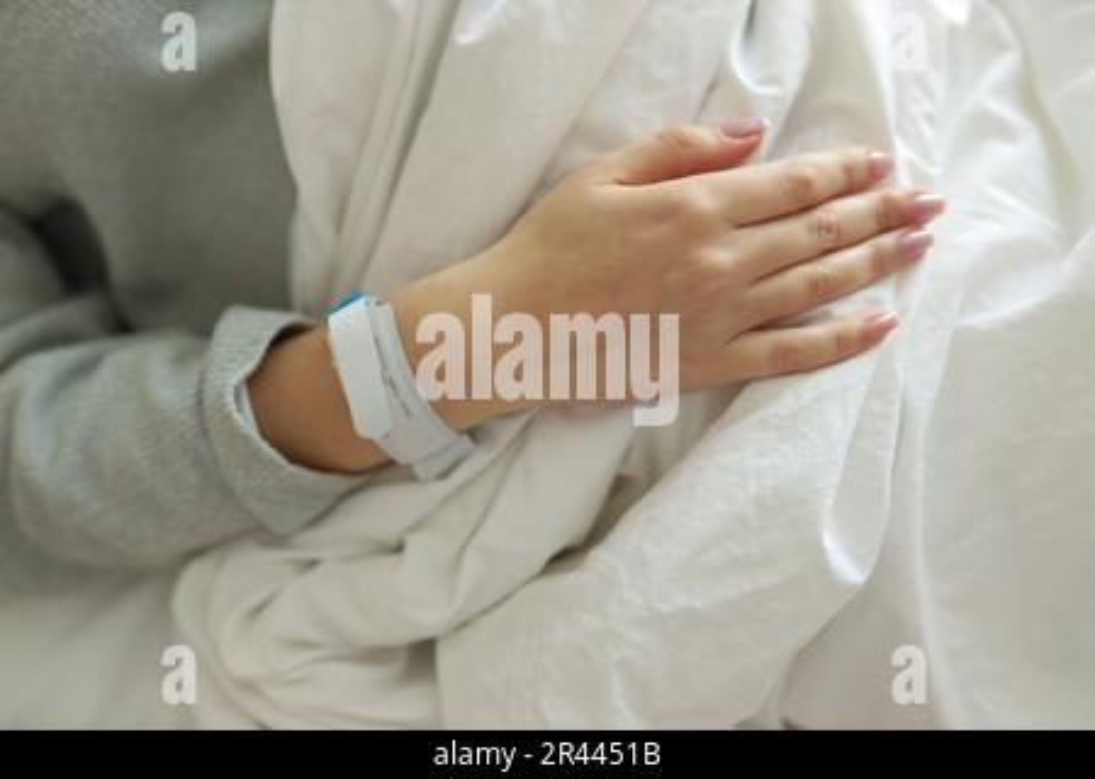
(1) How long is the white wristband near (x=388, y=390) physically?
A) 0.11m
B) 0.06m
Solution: B)
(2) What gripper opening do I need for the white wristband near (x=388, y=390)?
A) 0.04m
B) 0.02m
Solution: B)
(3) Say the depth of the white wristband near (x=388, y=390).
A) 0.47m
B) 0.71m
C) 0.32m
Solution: A)
